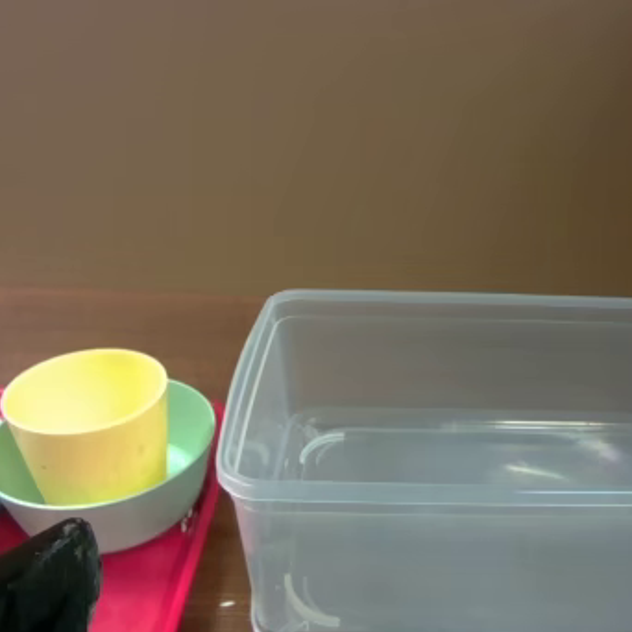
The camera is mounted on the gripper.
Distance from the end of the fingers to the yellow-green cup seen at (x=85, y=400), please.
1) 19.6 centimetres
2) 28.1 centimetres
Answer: 2) 28.1 centimetres
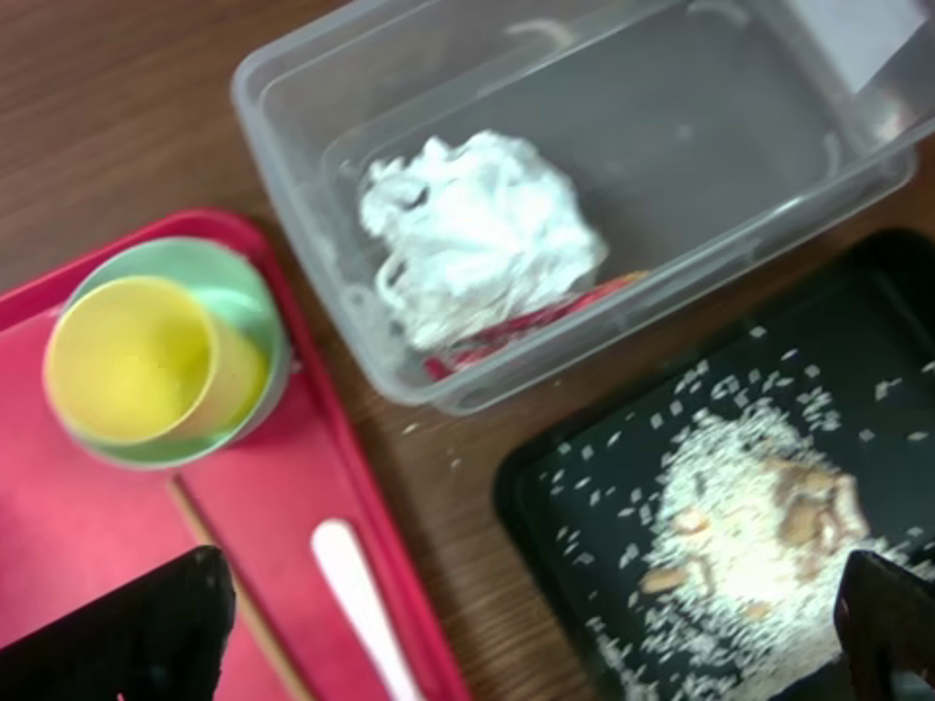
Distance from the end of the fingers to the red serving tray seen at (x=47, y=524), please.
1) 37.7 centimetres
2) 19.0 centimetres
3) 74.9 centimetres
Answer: 1) 37.7 centimetres
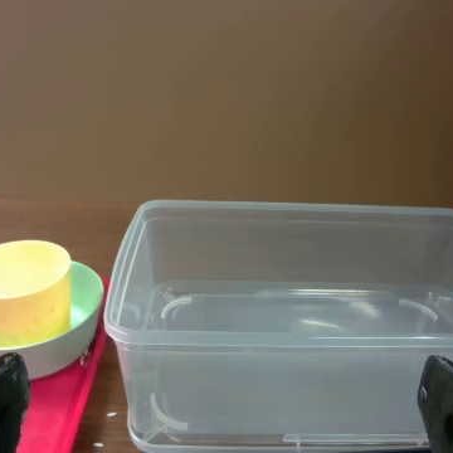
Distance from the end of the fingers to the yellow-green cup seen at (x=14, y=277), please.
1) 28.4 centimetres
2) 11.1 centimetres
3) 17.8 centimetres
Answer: 1) 28.4 centimetres
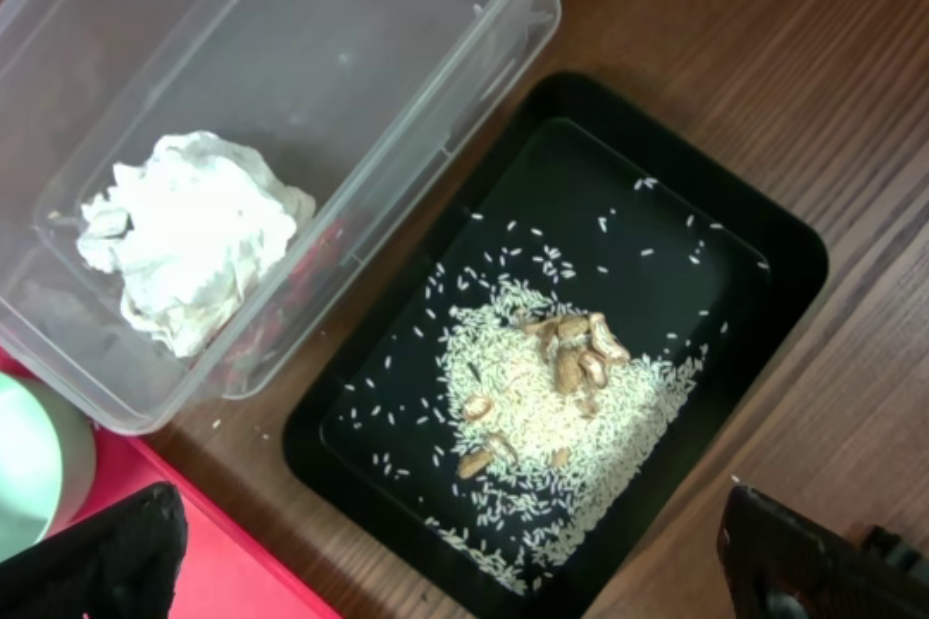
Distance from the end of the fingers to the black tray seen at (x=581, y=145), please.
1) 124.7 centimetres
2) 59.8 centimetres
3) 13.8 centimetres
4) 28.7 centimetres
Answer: 4) 28.7 centimetres
